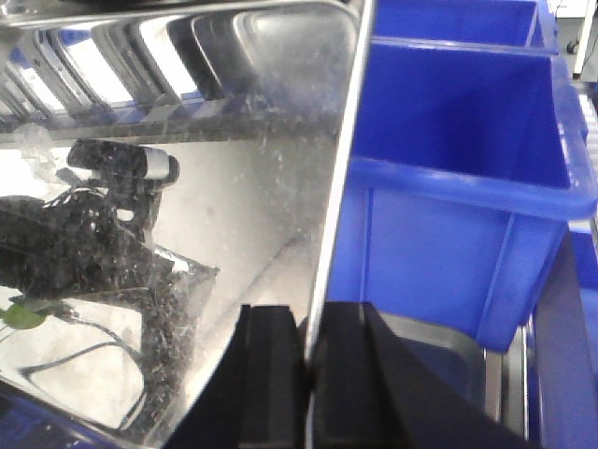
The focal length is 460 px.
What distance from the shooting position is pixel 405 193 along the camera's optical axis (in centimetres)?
33.2

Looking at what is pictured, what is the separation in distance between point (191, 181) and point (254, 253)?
0.046 meters

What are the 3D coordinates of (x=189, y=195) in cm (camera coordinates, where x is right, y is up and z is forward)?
(-4.5, 0.6, 19.0)

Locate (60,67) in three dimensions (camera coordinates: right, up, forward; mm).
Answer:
(-120, 72, 234)

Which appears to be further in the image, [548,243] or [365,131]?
[365,131]

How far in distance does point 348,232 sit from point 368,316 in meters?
0.268

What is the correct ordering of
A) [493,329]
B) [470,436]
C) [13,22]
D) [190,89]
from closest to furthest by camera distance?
[470,436] → [190,89] → [13,22] → [493,329]

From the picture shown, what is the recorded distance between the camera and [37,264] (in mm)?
230

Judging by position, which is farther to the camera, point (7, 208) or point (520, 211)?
point (520, 211)

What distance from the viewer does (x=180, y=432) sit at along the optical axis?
0.072 meters

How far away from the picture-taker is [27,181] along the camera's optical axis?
0.237 m

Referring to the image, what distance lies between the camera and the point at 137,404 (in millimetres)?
215

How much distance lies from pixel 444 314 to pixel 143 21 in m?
0.321

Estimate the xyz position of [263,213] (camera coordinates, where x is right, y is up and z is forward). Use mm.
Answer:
(-13, -2, 168)

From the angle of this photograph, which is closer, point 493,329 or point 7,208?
point 7,208

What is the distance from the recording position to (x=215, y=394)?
0.084 m

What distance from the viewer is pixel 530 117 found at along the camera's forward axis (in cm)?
54.2

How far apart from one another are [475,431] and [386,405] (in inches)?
0.61

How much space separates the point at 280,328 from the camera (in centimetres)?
10.6

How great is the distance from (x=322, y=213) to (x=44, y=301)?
0.537 feet

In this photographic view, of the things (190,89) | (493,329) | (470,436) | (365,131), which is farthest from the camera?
(365,131)

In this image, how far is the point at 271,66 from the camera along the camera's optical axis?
0.171 metres

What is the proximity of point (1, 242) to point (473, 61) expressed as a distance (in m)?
0.519
